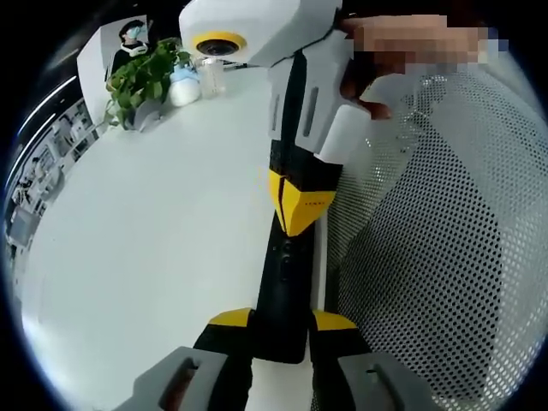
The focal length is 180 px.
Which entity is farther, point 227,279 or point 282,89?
point 227,279

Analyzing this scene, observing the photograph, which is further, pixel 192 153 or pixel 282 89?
pixel 192 153

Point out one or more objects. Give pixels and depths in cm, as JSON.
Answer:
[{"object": "worktop", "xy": [155, 231], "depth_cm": 16.9}, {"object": "remote", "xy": [287, 282], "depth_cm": 12.4}]

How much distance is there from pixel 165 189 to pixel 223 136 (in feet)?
0.455

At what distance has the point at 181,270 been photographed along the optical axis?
0.145 meters

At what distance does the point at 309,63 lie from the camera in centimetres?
6.4

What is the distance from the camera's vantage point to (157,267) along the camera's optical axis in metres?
0.144

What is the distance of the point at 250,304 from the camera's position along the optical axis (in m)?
0.129

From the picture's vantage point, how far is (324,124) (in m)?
0.067

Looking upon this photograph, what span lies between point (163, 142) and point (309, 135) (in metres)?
0.357

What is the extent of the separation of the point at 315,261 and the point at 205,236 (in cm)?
10.6

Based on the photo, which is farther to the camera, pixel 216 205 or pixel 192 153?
pixel 192 153

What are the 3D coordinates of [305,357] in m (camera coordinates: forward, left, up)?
(0.097, -0.015, -0.096)

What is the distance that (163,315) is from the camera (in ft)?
0.386

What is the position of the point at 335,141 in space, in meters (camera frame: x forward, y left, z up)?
(0.071, -0.023, 0.033)

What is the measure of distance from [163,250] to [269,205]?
0.124m

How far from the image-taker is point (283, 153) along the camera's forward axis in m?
0.110

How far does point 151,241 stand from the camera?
16.2cm
